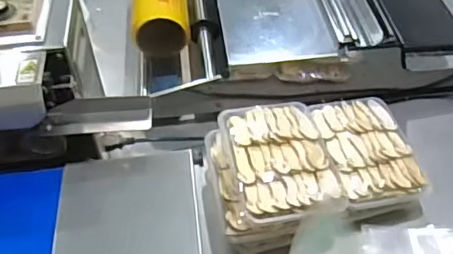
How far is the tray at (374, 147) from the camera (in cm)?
73.1
